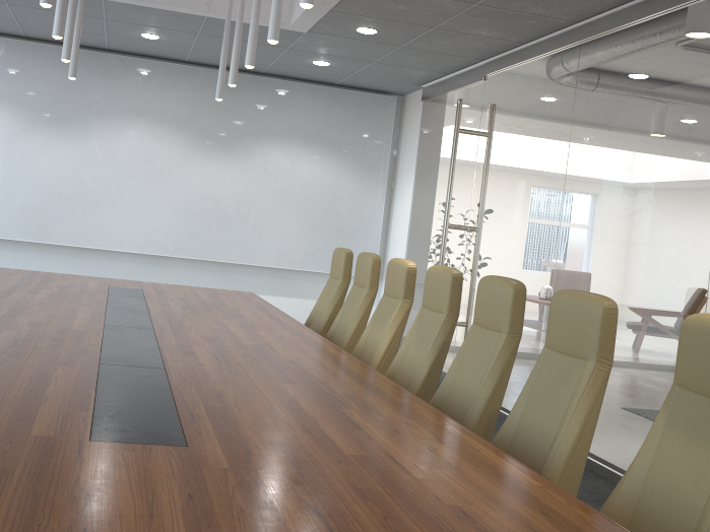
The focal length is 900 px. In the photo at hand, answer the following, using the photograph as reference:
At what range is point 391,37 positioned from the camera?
8.79 metres

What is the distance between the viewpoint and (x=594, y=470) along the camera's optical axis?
22.1 ft

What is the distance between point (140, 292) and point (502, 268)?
352 cm

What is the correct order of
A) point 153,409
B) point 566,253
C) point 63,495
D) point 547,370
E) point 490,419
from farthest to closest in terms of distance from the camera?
point 566,253 > point 490,419 > point 547,370 > point 153,409 > point 63,495

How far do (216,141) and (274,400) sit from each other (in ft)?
28.4

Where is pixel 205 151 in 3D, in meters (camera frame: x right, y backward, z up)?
(-1.93, -11.53, 1.48)

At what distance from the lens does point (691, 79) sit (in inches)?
238

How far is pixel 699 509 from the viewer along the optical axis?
2.79 m

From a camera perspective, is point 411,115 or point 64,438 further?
point 411,115

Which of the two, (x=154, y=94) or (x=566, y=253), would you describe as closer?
(x=566, y=253)

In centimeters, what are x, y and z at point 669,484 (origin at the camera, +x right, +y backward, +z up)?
(100, -294, -69)

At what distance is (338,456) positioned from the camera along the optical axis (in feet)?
8.49

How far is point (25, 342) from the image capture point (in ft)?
12.7

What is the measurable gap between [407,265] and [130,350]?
7.48ft

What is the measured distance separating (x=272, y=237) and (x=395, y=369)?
665cm

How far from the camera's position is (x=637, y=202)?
21.4 feet

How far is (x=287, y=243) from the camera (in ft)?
39.0

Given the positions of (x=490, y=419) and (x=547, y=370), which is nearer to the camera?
(x=547, y=370)

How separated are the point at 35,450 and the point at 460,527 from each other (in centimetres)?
107

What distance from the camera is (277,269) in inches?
476

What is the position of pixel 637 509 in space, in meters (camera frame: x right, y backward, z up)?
(0.93, -3.04, -0.80)

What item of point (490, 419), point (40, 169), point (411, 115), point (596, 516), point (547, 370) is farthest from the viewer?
point (411, 115)

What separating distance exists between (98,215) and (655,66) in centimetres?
725
